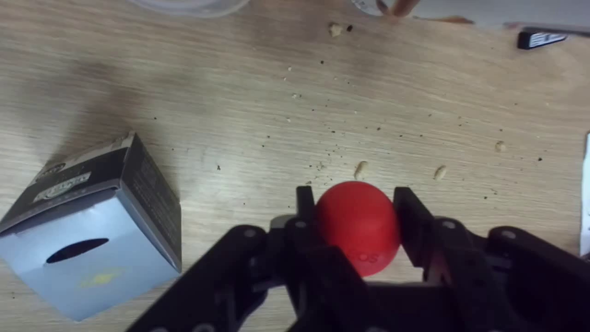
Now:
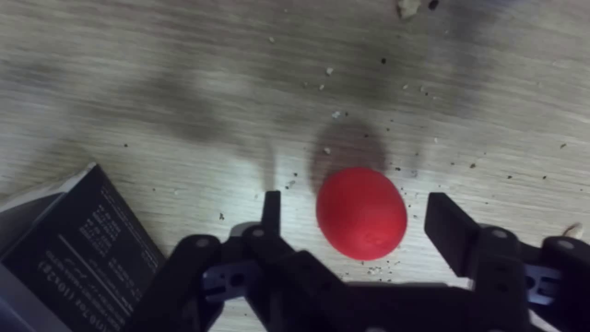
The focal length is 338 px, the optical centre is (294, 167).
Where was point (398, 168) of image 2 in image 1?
[333, 131]
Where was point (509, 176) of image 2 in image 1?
[400, 135]
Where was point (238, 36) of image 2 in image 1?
[233, 46]
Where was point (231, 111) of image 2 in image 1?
[226, 94]
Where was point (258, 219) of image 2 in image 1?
[243, 169]
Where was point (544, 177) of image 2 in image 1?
[421, 135]
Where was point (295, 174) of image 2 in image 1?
[268, 136]
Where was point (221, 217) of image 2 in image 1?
[218, 168]
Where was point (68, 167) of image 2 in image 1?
[113, 134]
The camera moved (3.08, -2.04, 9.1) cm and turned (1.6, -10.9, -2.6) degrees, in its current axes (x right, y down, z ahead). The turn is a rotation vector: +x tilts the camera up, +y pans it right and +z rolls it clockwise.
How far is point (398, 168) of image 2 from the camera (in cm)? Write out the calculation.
Same point in image 1: (333, 131)
Lens distortion: small
Without the rotation = (333, 131) rotated by (-1.6, 10.9, 2.6) degrees = (402, 143)
Disparity in y = 143 − 168 = -25 px
Pixels from centre = 143 − 167 = -24 px
Depth = (focal length × move down − pixels from centre × move ahead) / disparity = (338 × (-2.04) − (-24) × 9.1) / (-25) = (-689.52 − (-218.4)) / (-25) = -471.12 / (-25) = 18.8 cm
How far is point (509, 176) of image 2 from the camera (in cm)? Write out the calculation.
Same point in image 1: (400, 135)
Lens distortion: small
Without the rotation = (400, 135) rotated by (-1.6, 10.9, 2.6) degrees = (477, 149)
Disparity in x = 477 − 509 = -32 px
Pixels from centre = 477 − 294 = 183 px
Depth = (focal length × move right − pixels from centre × move ahead) / disparity = (338 × 3.08 − 183 × 9.1) / (-32) = (1041.04 − 1665.3) / (-32) = -624.26 / (-32) = 19.5 cm
